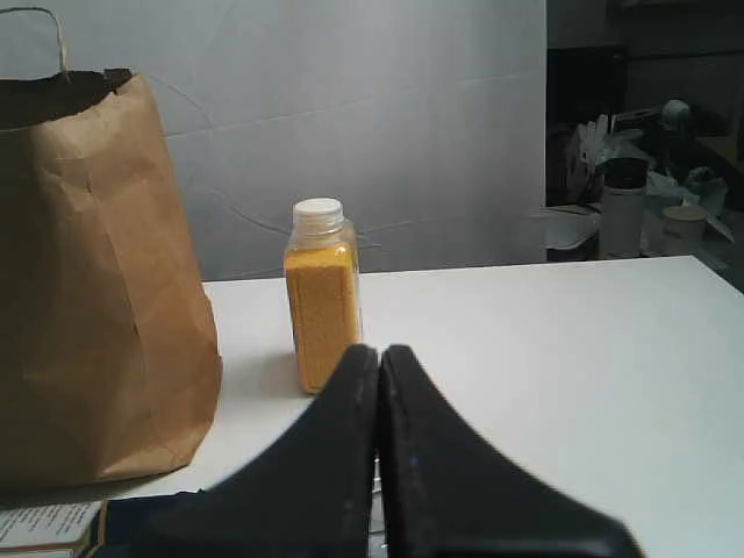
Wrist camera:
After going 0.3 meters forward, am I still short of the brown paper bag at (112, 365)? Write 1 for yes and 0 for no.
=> 0
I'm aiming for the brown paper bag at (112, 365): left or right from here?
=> Left, that's it.
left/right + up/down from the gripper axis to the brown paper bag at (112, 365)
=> You'd move 0.162 meters left and 0.119 meters down.
